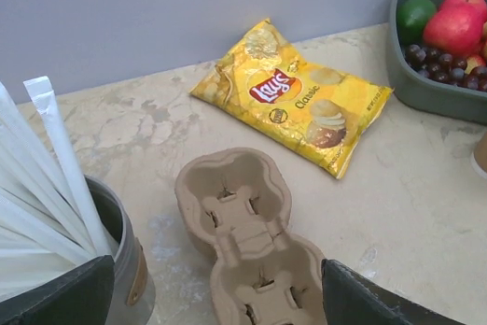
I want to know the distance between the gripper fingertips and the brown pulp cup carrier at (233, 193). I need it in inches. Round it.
10 in

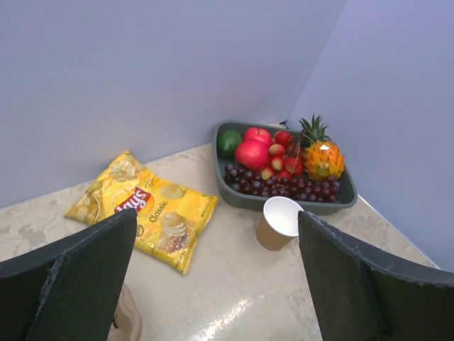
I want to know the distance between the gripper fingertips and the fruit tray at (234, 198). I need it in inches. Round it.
17 in

